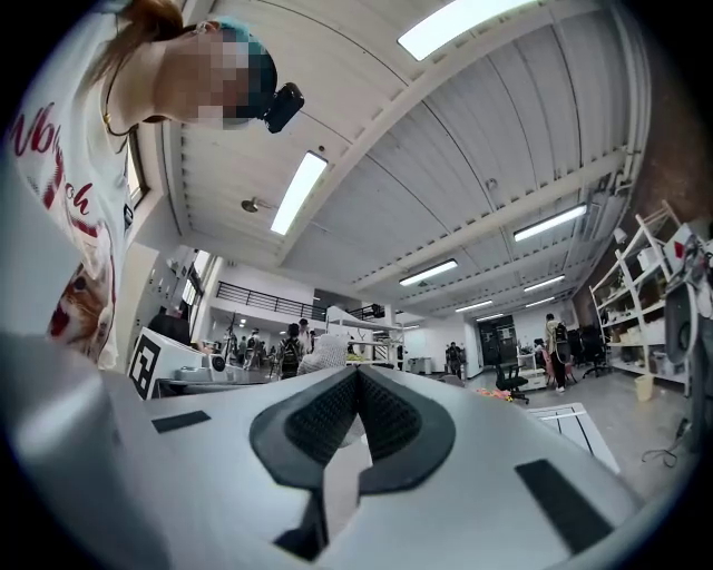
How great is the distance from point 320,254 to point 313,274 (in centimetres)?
92.3

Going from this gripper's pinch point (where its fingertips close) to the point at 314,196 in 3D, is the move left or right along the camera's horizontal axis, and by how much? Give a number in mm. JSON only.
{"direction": "left", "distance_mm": 532}

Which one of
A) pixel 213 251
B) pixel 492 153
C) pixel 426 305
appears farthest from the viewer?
pixel 426 305

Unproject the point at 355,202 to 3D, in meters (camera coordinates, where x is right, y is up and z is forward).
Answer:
(-0.052, 1.070, 2.071)

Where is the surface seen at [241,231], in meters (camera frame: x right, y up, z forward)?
(-2.081, 0.923, 2.517)

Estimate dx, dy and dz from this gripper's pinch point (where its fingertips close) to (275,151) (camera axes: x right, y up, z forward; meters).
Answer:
(-0.885, 1.450, 1.292)

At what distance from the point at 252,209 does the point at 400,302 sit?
4472mm

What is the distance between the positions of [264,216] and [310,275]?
1.936 m

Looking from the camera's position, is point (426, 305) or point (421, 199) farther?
point (426, 305)

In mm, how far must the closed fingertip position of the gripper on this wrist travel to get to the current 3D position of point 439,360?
5943

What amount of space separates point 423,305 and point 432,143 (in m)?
4.453

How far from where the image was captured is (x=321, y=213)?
2258 mm

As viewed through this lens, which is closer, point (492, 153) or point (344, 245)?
point (492, 153)

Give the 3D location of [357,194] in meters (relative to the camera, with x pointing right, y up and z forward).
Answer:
(-0.036, 1.121, 1.959)

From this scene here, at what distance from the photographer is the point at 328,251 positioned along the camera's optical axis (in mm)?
3121

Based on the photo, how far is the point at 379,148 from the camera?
1.419 meters

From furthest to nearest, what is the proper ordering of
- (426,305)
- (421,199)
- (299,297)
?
(299,297) → (426,305) → (421,199)

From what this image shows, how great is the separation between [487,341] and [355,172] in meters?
6.468

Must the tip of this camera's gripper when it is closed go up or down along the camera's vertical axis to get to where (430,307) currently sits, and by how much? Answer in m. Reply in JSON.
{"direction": "down", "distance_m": 0.714}

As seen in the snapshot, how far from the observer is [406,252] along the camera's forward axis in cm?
307.5

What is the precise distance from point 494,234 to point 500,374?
259.2 centimetres

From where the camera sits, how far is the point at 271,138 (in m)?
1.256

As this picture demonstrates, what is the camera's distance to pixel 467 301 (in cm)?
520.4

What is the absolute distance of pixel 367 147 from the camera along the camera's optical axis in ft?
4.111

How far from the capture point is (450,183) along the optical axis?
5.580ft

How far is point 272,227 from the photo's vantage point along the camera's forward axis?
1.954 m

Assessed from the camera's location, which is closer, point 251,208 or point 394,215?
point 251,208
